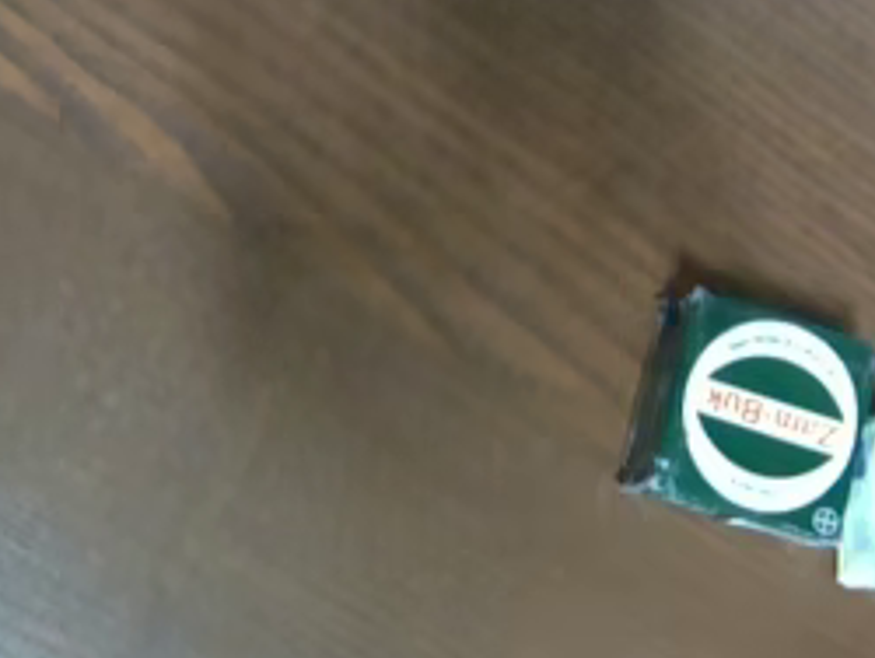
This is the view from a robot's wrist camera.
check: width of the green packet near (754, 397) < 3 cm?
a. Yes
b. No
b
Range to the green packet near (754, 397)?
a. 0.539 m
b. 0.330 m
b
